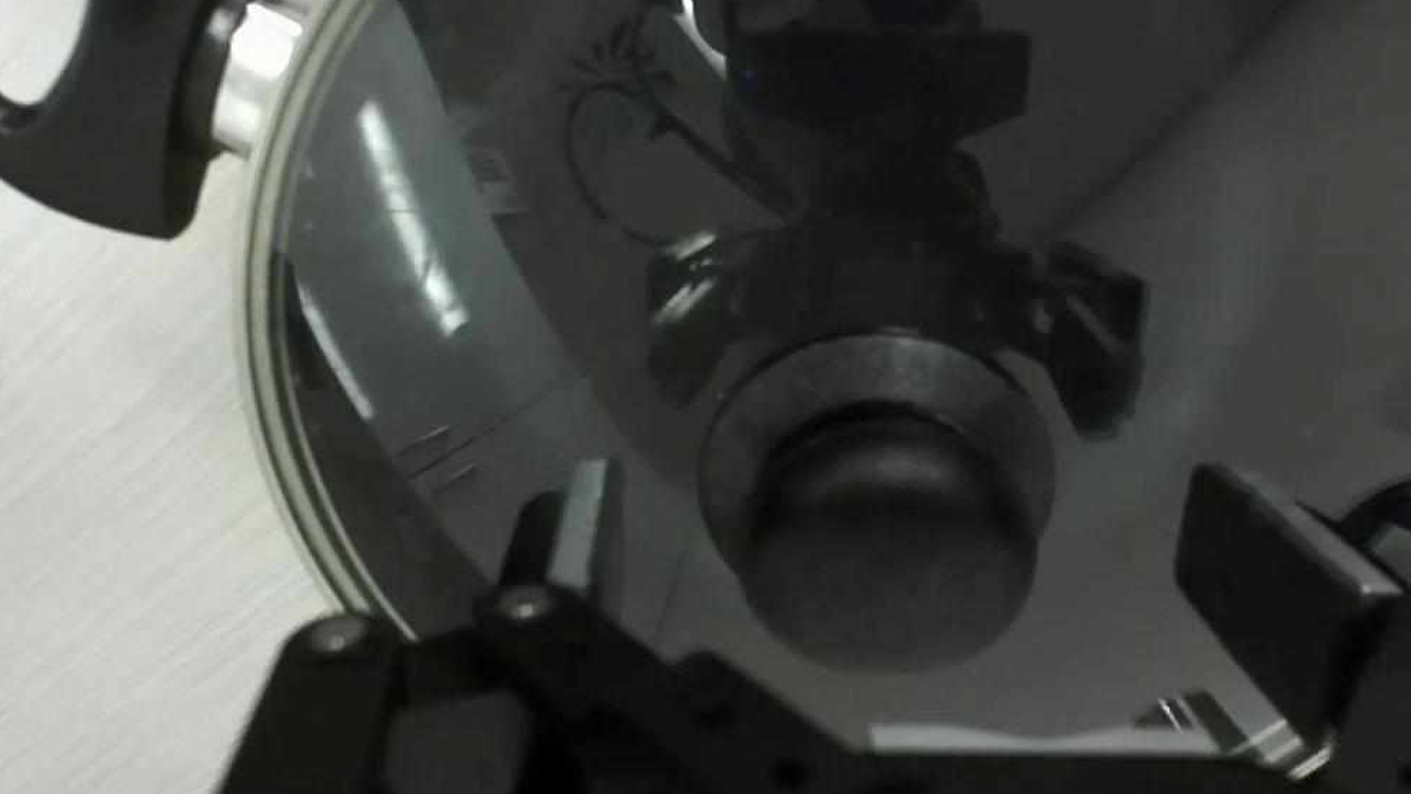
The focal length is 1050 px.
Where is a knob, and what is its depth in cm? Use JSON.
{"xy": [888, 552], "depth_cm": 16.2}
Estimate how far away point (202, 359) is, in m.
0.354
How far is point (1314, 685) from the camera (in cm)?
13.0
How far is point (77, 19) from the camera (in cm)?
30.5
